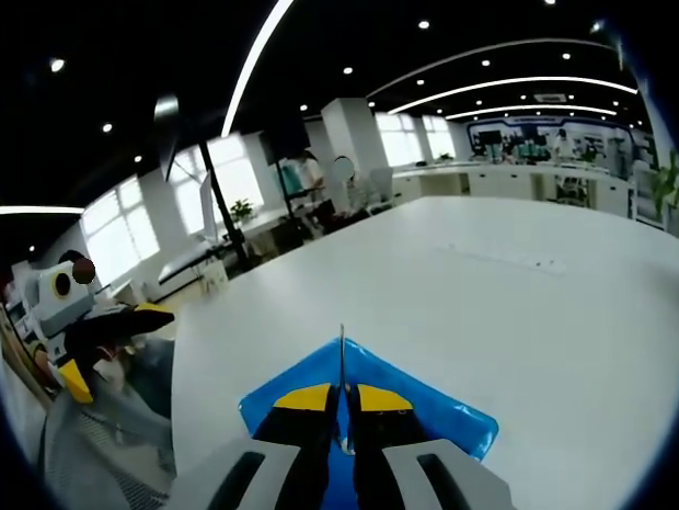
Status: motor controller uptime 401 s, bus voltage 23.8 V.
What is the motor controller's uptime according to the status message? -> The motor controller's uptime is 401 s.
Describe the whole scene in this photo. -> A gripper with yellow-tipped black fingers holds a thin, upright metallic object over a blue item on a large white table. A second, similar gripper is visible at the left, near a mesh chair. Behind the table is an office with bright windows, desks and a black ceiling with curved strip lights.
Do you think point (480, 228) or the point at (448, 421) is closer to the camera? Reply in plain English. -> The point at (448, 421), it seems.
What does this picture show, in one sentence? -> A wide-angle view shows a gripper grasping a slim object above something blue on a white table in an office.
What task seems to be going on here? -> Handling a thin object over a blue item
